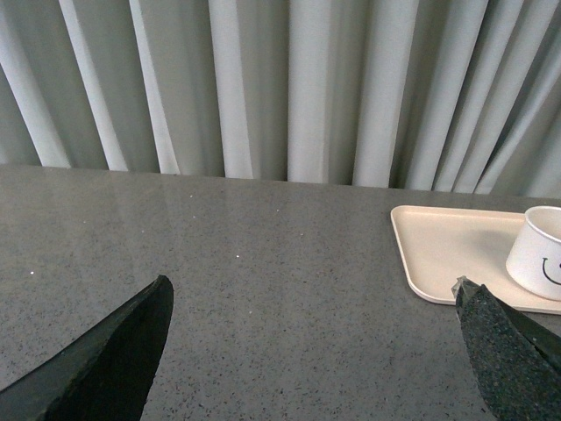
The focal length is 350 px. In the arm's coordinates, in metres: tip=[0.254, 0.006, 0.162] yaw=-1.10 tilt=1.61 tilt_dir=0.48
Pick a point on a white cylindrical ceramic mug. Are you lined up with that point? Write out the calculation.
White cylindrical ceramic mug: at (535, 258)
Spot straight below the gripper: below the image
Gap right in the image ≈ 0.296 m
Gap up in the image ≈ 0.260 m
Image right, in the arm's axes = (cos(yaw), sin(yaw)) = (cos(-1.10), sin(-1.10)) = (0.454, -0.891)
Image up, in the arm's axes = (-sin(yaw), cos(yaw)) = (0.891, 0.454)
Move = gap right × image right + gap up × image up = 0.296 × (0.454, -0.891) + 0.260 × (0.891, 0.454) = (0.366, -0.146) m
Target = tip + move = (0.254, 0.006) + (0.366, -0.146) = (0.620, -0.140) m
Distance to move = √(0.366² + (-0.146)²) = 0.394 m
Lined up (within 0.02 m)? 0.394 ≥ 0.02, so no
